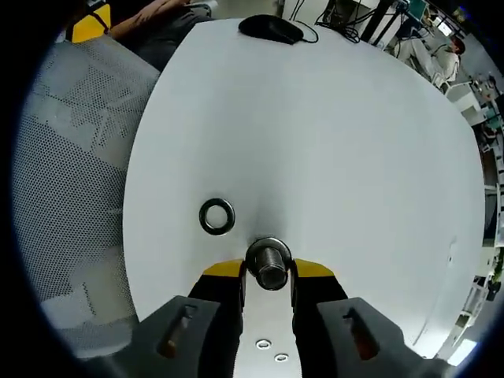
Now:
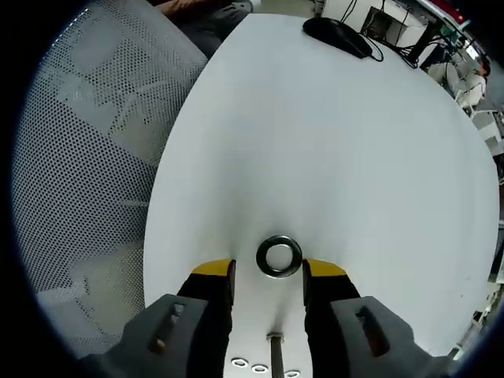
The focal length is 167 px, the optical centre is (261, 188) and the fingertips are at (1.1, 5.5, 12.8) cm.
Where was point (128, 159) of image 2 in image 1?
[111, 171]
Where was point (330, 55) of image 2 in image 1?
[264, 48]
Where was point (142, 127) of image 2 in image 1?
[120, 141]
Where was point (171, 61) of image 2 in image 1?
[132, 80]
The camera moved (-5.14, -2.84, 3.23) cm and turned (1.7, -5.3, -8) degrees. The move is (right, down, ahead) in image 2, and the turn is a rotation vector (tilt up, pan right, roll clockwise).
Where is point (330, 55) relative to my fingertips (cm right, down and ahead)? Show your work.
In image 1: (264, 48)
Lens distortion: too large to triangulate
Depth by eye ≈ 16.1 cm
Right of the camera ≈ 9.6 cm
Down from the camera ≈ -18.5 cm
Offset = (right, down, depth) - fingertips = (9.6, -18.5, 16.1) - (1.1, 5.5, 12.8) = (8.5, -24.0, 3.3) cm
Would closing now pinch that exact spot? no
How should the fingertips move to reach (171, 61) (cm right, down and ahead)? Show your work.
In image 1: (132, 80)
Lens distortion: too large to triangulate
Depth by eye ≈ 13.3 cm
Right of the camera ≈ -10.8 cm
Down from the camera ≈ -15.2 cm
Offset = (right, down, depth) - fingertips = (-10.8, -15.2, 13.3) - (1.1, 5.5, 12.8) = (-11.9, -20.7, 0.5) cm
Would closing now pinch that exact spot? no
